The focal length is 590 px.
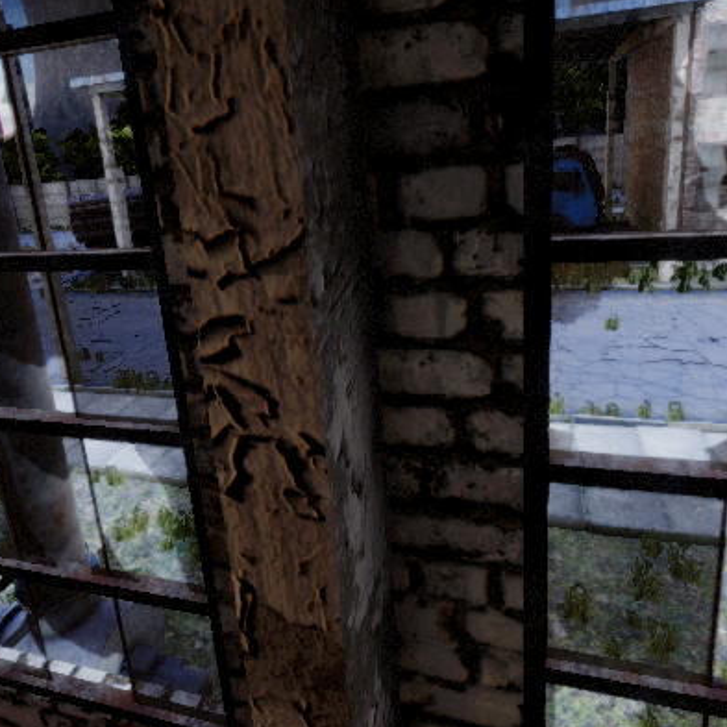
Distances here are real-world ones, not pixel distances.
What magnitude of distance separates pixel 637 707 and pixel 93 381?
12530 millimetres

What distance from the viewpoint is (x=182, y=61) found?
1.54m

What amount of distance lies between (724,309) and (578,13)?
29.8ft

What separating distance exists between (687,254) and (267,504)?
1738 millimetres

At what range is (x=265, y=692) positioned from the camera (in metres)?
2.38

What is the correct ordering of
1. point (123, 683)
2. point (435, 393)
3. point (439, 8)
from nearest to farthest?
point (439, 8)
point (435, 393)
point (123, 683)

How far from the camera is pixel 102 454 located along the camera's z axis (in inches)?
431

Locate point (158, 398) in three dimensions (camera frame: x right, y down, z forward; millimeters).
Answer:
(-4648, 747, 13120)

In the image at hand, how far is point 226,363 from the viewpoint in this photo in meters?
1.88

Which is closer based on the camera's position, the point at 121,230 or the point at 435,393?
the point at 435,393

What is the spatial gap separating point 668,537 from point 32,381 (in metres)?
7.67

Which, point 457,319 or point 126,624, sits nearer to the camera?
point 457,319

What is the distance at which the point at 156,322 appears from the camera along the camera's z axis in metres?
18.6

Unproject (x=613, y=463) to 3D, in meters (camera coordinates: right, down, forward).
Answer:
(1.03, 0.40, 2.65)

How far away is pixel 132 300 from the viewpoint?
70.7ft

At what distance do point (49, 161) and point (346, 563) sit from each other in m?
52.3

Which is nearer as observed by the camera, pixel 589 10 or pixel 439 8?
pixel 439 8

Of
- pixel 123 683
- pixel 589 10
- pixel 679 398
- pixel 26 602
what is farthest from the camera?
pixel 589 10

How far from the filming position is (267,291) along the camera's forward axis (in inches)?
68.9

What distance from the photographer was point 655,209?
2332cm

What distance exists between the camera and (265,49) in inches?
58.2

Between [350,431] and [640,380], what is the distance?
11905mm

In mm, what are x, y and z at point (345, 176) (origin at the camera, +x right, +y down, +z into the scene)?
(-70, -666, 2032)
